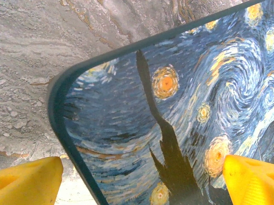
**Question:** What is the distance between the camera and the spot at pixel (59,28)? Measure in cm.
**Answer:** 10.8 cm.

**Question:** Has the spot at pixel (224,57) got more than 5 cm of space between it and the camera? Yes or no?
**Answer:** Yes.

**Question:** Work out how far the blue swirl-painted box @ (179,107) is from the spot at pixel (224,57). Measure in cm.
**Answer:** 3.5 cm.

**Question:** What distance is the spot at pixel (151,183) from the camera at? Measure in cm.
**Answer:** 6.7 cm.

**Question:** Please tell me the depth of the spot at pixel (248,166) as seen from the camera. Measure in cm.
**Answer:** 7.4 cm.

